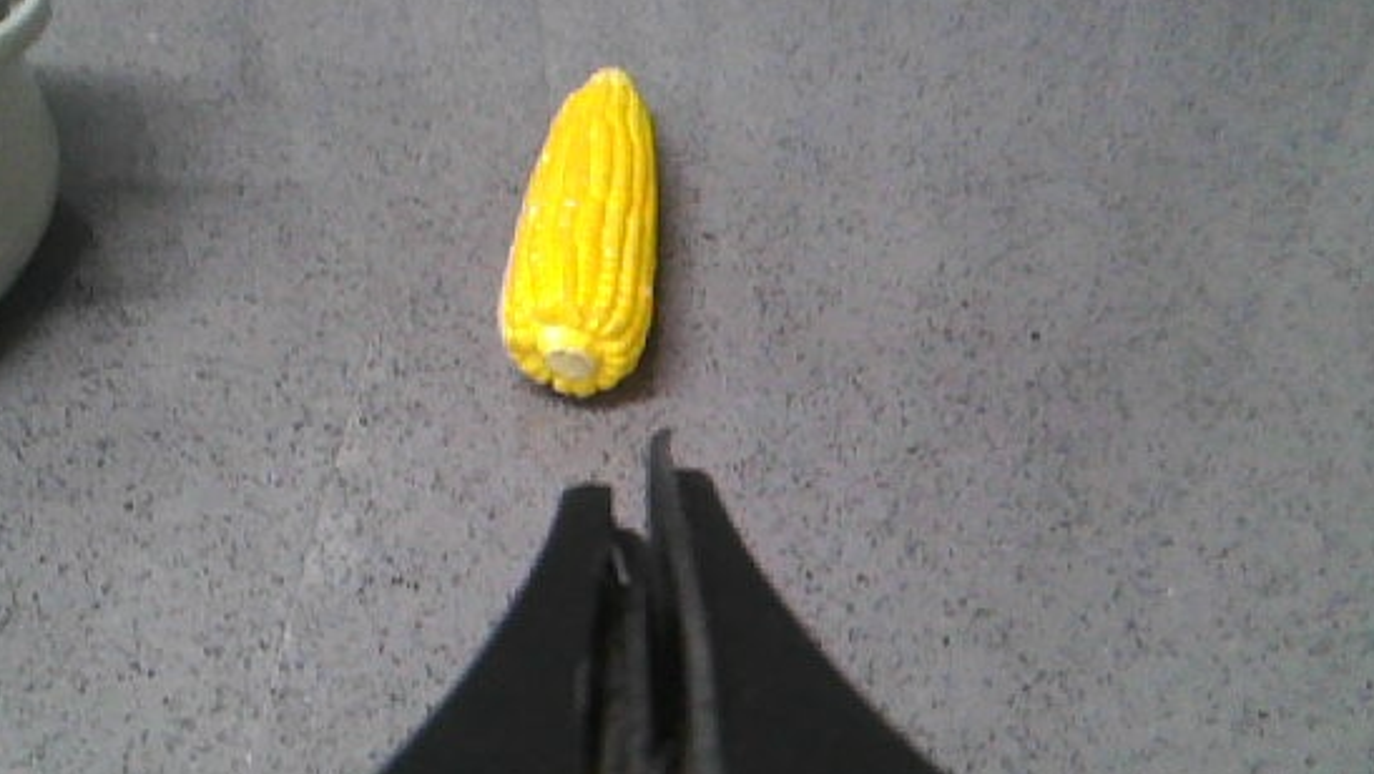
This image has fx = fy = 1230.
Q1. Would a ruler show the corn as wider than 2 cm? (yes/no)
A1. yes

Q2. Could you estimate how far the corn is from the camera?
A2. 40.5 cm

